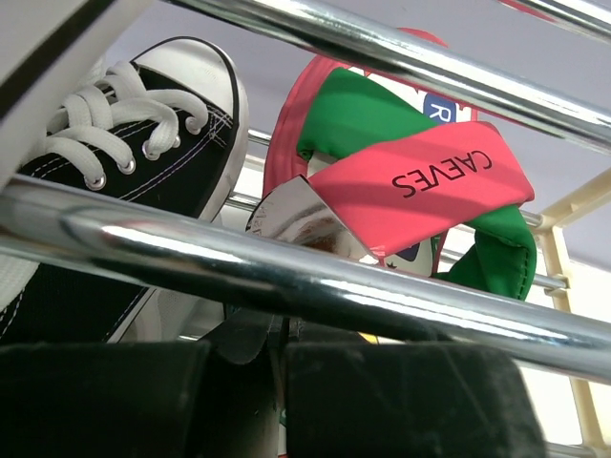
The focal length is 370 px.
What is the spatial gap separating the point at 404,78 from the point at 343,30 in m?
0.021

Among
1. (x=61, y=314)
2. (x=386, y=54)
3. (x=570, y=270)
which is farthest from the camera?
(x=570, y=270)

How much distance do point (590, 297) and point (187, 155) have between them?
611 mm

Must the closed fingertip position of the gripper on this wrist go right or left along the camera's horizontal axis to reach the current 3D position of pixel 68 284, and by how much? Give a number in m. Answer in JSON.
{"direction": "left", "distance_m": 0.086}

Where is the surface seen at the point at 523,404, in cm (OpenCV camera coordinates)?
(1.8, 1.4, 3.1)

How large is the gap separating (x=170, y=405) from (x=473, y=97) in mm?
102

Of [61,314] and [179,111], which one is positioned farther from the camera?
[179,111]

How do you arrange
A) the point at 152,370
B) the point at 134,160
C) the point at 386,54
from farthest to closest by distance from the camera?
the point at 134,160 > the point at 386,54 > the point at 152,370

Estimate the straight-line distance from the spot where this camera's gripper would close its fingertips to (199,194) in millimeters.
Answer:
82

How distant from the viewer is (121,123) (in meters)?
0.168

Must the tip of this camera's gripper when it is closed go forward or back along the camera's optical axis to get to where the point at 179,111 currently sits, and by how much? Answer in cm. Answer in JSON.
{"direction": "forward", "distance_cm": 4.9}

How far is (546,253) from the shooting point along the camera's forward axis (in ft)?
0.990

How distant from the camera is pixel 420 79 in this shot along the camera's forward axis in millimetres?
99

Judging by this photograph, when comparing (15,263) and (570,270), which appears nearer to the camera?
(15,263)

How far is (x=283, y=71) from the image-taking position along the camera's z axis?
1.264 ft

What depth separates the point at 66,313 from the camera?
0.460 feet

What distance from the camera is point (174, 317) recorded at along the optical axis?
30.3cm

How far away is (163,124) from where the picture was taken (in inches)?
6.88

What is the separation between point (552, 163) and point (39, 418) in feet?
1.675

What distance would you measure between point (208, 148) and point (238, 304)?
15.5 centimetres

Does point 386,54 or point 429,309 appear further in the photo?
point 386,54

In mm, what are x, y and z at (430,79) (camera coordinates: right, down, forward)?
(32, -41, 98)

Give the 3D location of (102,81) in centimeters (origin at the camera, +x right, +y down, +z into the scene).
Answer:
(-9.8, -7.3, 17.6)

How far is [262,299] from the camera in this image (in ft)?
0.232

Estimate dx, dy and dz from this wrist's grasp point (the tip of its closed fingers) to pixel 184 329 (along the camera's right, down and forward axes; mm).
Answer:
(-110, 73, 199)

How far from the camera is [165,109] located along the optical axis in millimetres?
172

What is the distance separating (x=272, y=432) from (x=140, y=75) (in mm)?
202
